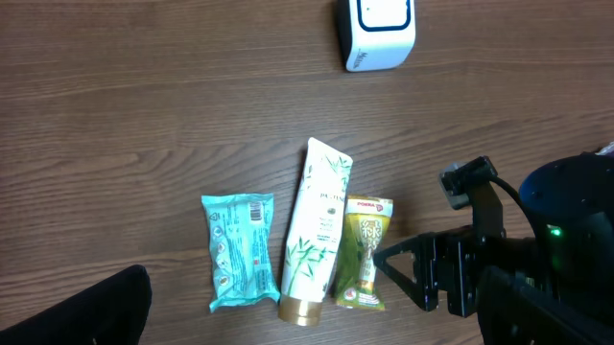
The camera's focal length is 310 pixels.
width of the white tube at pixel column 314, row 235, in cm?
Around 6.1 centimetres

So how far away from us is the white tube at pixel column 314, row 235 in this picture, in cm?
Around 36.4 centimetres

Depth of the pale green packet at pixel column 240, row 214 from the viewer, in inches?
Around 14.4 inches

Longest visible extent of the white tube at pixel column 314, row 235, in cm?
Around 20.9 centimetres

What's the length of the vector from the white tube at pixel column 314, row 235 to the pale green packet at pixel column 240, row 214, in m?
Around 0.090 metres

